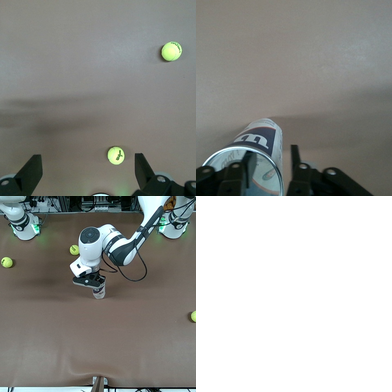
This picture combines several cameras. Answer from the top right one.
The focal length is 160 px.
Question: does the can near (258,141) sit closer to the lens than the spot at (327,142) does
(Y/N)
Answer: Y

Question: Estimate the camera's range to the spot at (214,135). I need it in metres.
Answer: 0.330m

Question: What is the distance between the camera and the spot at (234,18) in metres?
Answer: 0.329m

